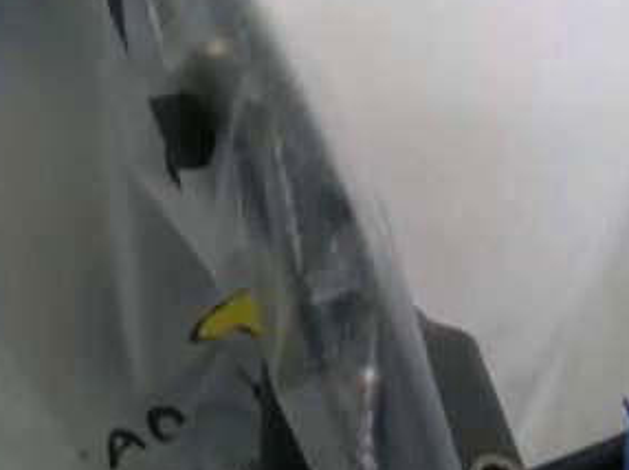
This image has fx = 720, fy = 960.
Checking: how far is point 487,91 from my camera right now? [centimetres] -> 39.1 centimetres
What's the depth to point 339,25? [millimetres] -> 361 millimetres
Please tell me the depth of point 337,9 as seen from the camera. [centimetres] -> 35.7 centimetres
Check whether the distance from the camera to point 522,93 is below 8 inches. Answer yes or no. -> no
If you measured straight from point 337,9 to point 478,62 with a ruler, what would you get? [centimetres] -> 8.0 centimetres
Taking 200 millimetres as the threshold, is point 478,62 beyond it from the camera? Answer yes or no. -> yes
